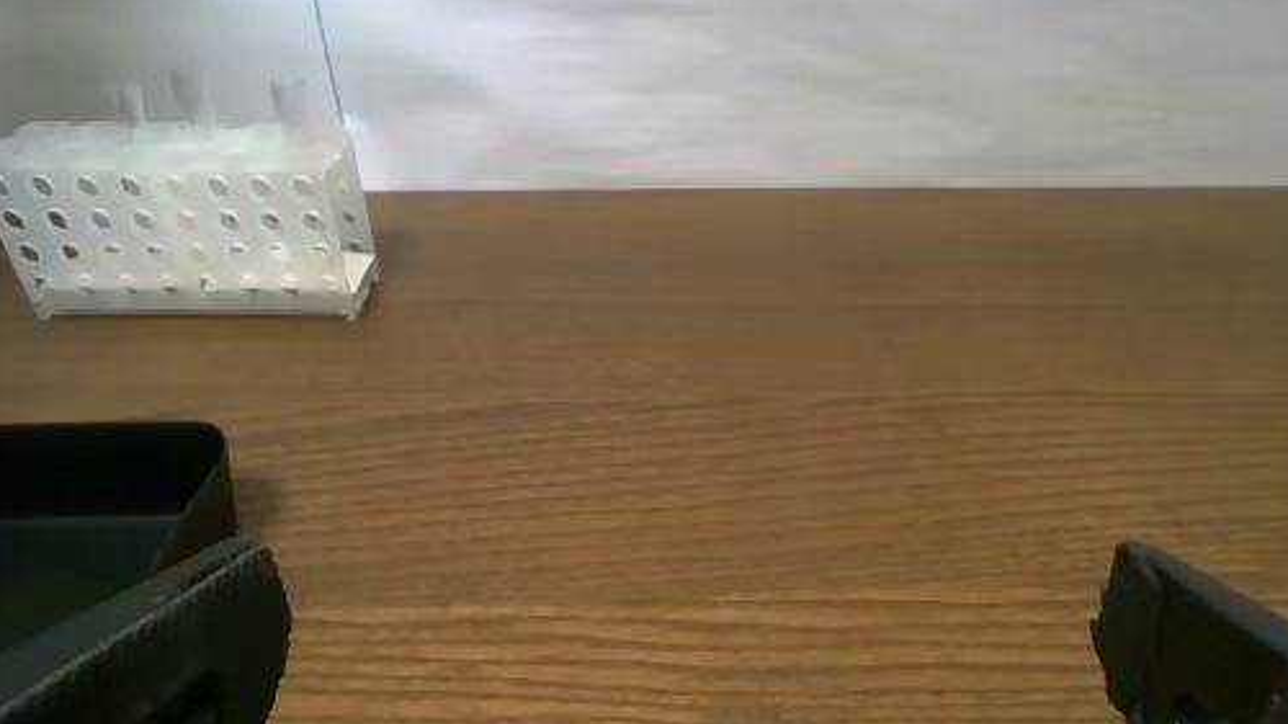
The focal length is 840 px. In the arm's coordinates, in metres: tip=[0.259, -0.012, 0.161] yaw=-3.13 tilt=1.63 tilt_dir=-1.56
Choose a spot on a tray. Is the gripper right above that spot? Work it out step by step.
Tray: pixel (24, 462)
Spot straight below the gripper: below the image
Gap right in the image ≈ -0.270 m
Gap up in the image ≈ 0.165 m
Image right, in the arm's axes = (cos(yaw), sin(yaw)) = (cos(-3.13), sin(-3.13)) = (-1.000, -0.012)
Image up, in the arm's axes = (-sin(yaw), cos(yaw)) = (0.012, -1.000)
Move = gap right · image right + gap up · image up = -0.270 · (-1.000, -0.012) + 0.165 · (0.012, -1.000) = (0.272, -0.162) m
Goal = tip + move = (0.259, -0.012) + (0.272, -0.162) = (0.531, -0.174) m
Distance to move = √(0.272² + (-0.162)²) = 0.317 m
Lined up (within 0.02 m)? 0.317 ≥ 0.02, so no
